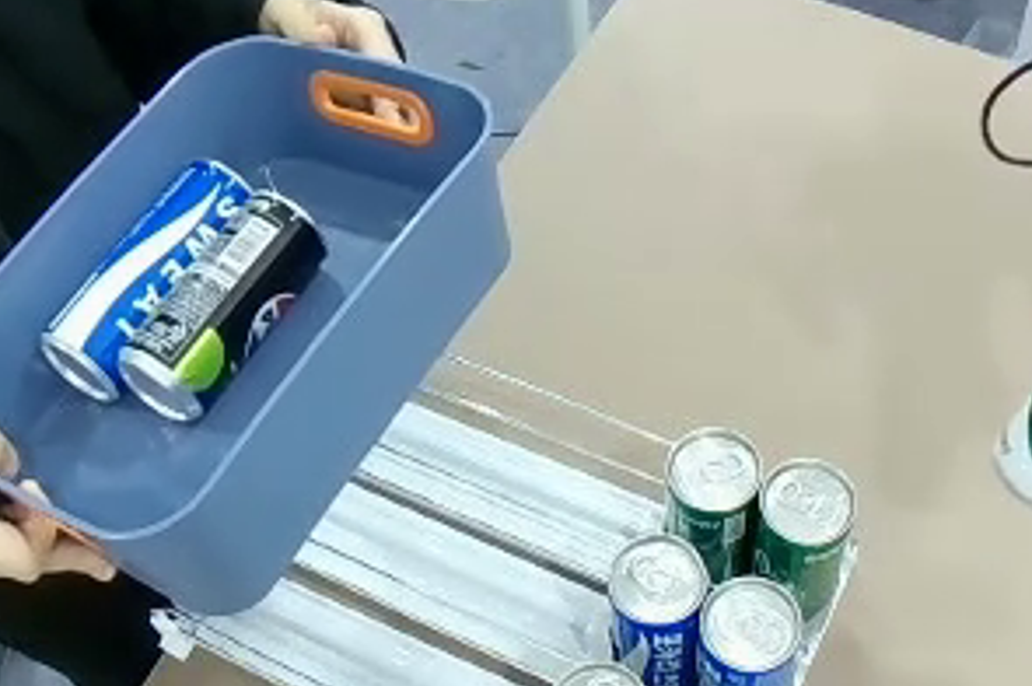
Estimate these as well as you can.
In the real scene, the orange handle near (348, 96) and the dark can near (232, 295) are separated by 0.133 m, point to point.
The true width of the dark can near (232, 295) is 0.052 m.
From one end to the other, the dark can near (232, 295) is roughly 0.125 m.
